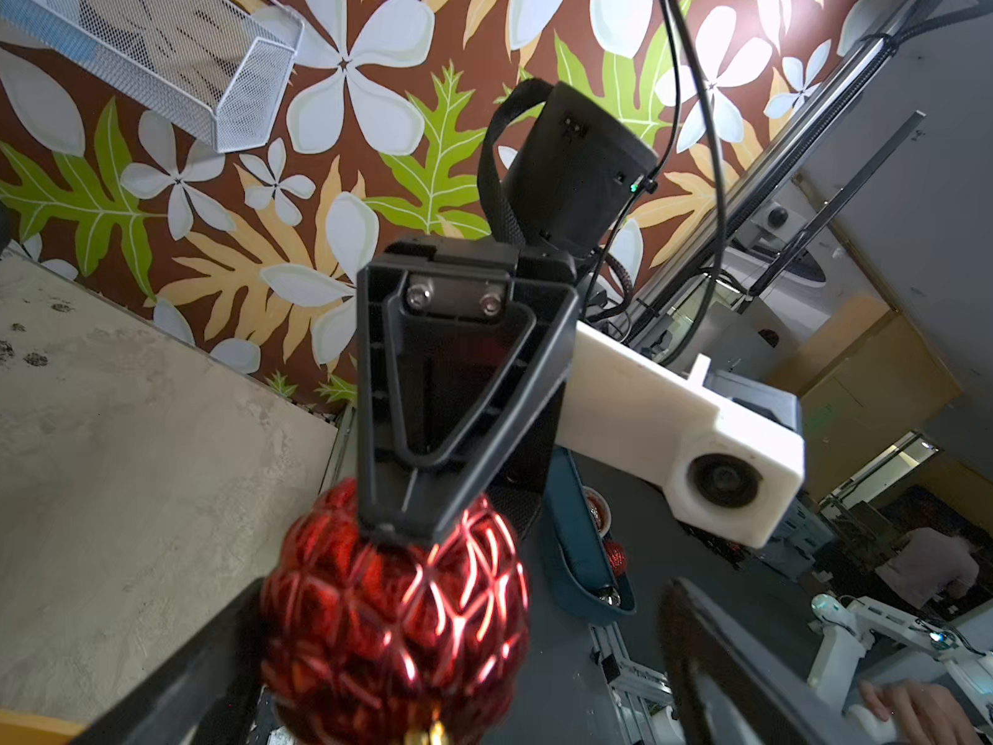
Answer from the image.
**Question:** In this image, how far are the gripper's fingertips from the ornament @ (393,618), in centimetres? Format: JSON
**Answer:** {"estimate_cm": 3.3}

